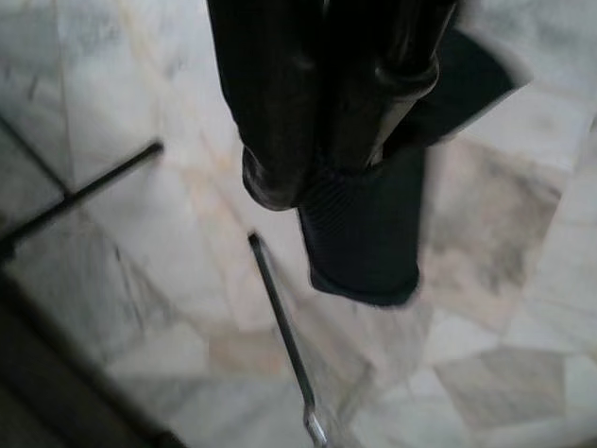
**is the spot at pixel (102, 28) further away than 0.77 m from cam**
No

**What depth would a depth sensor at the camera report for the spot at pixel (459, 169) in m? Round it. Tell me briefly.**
Looks like 0.66 m.

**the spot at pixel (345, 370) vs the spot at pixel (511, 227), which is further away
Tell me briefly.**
The spot at pixel (345, 370) lies farther out.

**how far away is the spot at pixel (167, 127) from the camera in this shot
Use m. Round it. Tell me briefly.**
Around 0.66 m.

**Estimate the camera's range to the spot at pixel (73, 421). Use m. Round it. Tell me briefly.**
Around 0.72 m.

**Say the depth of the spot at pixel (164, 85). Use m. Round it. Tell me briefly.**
About 0.64 m.

